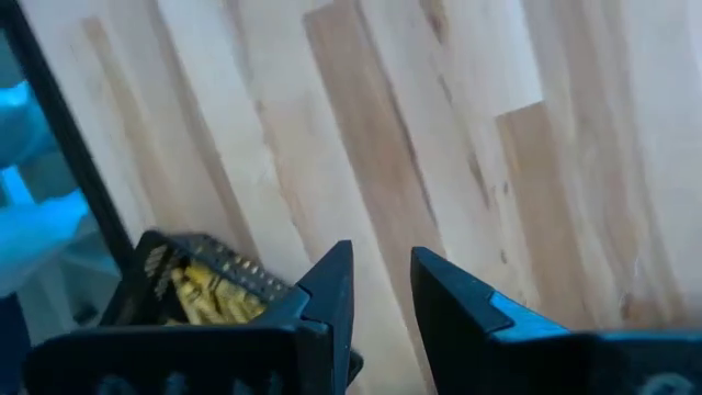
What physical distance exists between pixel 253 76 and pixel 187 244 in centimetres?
12.0

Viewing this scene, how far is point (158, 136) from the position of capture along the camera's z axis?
0.255 meters

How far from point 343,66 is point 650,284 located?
0.843ft

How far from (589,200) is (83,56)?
0.361 meters

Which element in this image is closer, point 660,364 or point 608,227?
point 660,364

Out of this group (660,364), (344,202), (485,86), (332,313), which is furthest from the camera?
(344,202)

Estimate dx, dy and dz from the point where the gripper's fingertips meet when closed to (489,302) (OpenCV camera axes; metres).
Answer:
(0.016, 0.002, -0.039)

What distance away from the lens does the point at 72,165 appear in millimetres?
265

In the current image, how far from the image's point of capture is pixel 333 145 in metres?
0.244

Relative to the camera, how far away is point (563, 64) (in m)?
0.219

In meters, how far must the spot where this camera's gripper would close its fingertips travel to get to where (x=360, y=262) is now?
0.153

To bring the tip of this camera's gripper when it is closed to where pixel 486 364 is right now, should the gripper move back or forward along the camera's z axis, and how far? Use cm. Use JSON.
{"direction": "back", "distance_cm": 4.8}

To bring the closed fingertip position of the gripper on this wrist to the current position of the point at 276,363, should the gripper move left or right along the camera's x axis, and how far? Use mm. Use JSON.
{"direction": "left", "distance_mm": 19}

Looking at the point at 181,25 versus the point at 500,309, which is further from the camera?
the point at 181,25

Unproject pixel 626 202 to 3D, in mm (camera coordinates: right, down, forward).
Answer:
(178, 3, 233)

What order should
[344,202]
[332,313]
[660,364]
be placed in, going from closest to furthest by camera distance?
1. [660,364]
2. [332,313]
3. [344,202]

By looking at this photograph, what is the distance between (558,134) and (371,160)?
122mm

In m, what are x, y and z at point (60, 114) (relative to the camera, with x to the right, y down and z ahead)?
(-0.216, -0.061, 0.257)

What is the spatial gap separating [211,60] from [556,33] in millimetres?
222

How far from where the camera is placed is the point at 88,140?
26.0 centimetres

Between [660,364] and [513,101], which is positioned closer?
[660,364]

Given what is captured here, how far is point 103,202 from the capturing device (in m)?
0.269

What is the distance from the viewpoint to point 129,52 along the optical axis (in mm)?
243

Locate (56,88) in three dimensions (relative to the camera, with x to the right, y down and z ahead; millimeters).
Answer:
(-217, -79, 254)

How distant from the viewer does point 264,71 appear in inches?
9.36

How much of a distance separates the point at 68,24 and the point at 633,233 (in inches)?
16.18

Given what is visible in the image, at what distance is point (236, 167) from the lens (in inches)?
9.99
